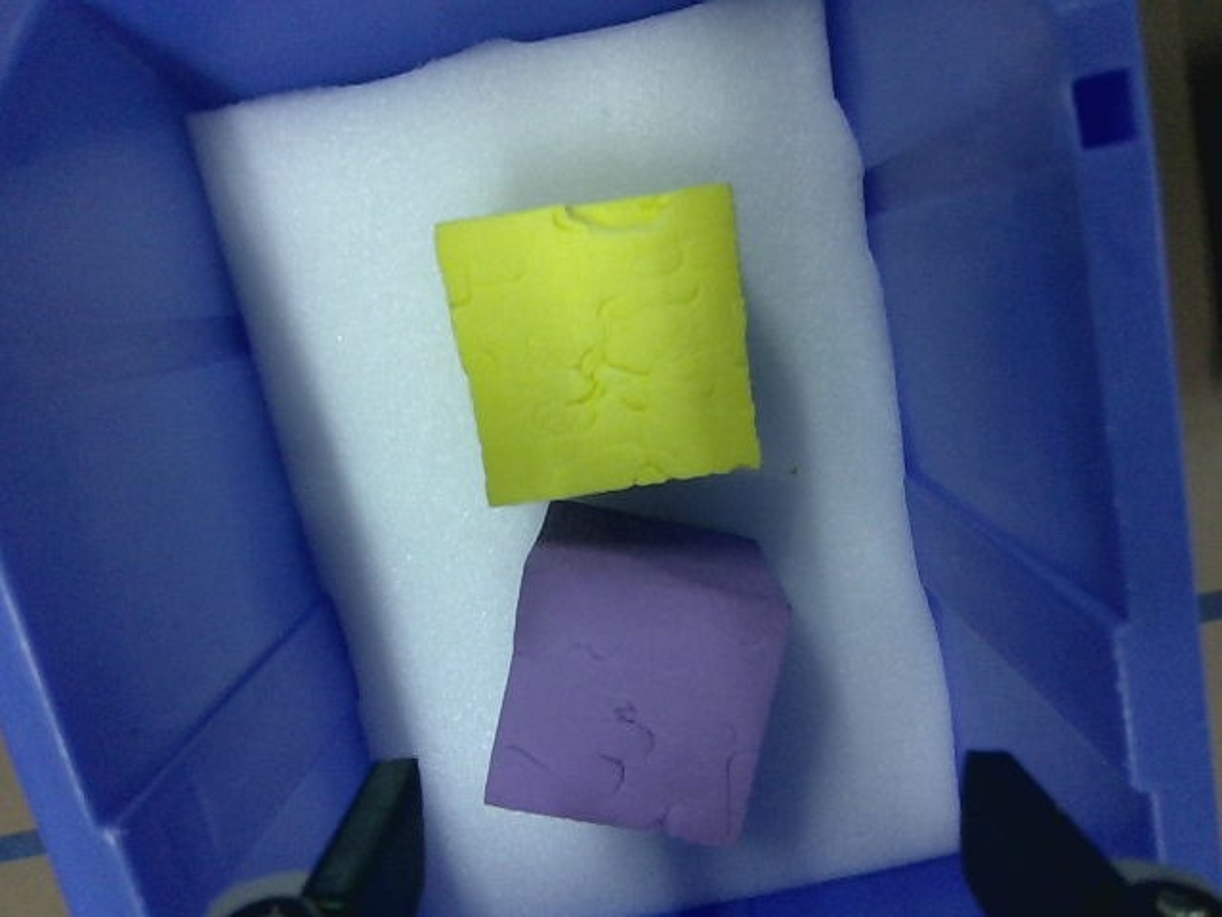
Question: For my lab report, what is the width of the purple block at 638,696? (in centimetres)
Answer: 5.9 centimetres

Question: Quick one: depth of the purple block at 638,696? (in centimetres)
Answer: 19.7 centimetres

